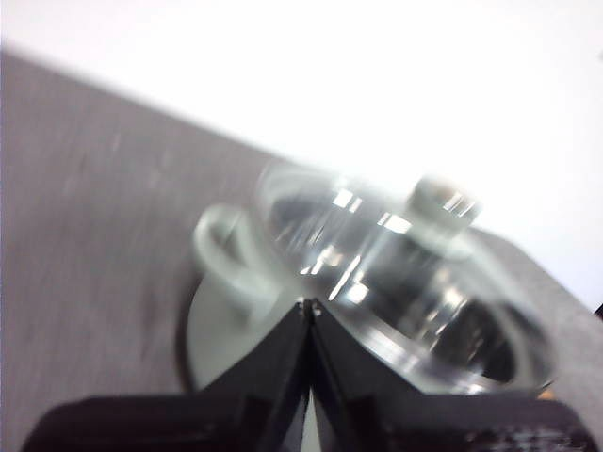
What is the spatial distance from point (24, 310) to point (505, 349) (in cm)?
33.4

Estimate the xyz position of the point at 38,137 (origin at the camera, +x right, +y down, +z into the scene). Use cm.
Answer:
(-28.4, -9.4, 45.2)

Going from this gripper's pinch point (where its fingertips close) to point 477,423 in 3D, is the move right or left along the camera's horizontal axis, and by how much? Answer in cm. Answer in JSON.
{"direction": "right", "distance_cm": 2.1}

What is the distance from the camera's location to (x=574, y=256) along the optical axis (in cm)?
131.7

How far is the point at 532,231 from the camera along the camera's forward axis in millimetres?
1189

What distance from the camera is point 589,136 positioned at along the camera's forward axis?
3.330 feet

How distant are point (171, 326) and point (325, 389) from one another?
26.5 cm

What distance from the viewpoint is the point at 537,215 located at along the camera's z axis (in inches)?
45.37

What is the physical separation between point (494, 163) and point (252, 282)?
919 millimetres

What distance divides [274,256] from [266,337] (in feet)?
0.432

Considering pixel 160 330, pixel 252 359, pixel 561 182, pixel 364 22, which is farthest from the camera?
pixel 561 182

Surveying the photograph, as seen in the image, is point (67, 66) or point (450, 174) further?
point (450, 174)

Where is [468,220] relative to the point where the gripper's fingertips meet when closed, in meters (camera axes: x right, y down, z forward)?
(0.103, -0.031, 0.144)

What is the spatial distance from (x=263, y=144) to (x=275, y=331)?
715 mm

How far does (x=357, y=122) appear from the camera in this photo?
2.762 ft

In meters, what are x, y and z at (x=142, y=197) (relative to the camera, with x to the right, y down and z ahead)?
(-0.177, -0.031, 0.459)

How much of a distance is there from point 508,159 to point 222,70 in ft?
2.238

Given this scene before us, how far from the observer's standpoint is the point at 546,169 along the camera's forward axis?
1.054 meters

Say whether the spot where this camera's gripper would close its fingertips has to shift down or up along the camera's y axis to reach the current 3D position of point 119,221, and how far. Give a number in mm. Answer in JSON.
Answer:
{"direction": "up", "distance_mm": 31}

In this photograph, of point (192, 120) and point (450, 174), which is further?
point (450, 174)

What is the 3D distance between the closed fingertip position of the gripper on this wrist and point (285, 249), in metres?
0.102

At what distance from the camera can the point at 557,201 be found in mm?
1138

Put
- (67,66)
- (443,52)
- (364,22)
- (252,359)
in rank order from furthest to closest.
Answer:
(443,52) > (364,22) > (67,66) > (252,359)

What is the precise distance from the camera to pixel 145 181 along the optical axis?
1.605ft

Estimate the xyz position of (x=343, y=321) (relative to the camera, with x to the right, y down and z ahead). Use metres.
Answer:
(0.017, 0.046, 0.206)

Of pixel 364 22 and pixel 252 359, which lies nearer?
pixel 252 359

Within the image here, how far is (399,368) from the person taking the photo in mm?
200
